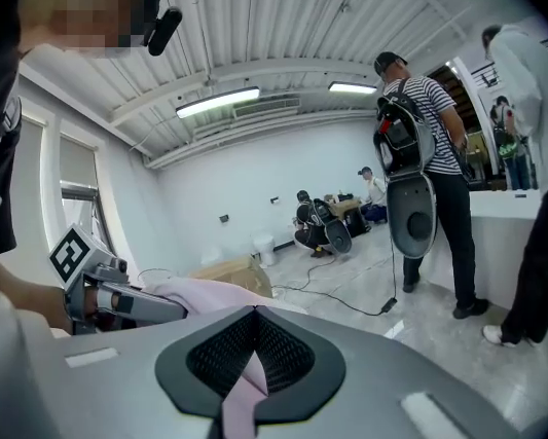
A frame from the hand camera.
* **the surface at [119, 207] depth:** 137.9 cm
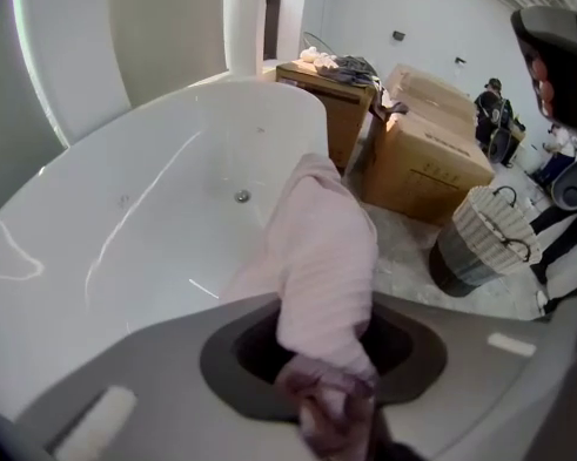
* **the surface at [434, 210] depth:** 72.5 cm
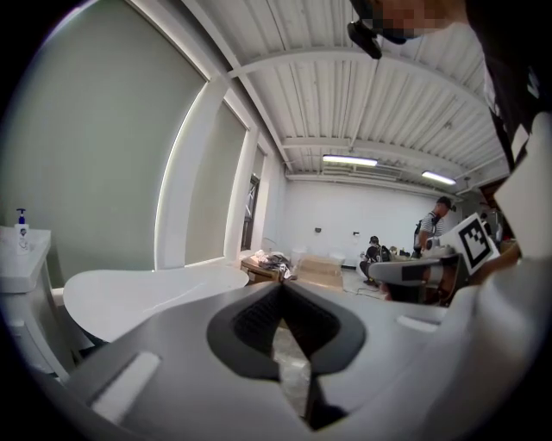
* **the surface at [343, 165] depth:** 310.8 cm
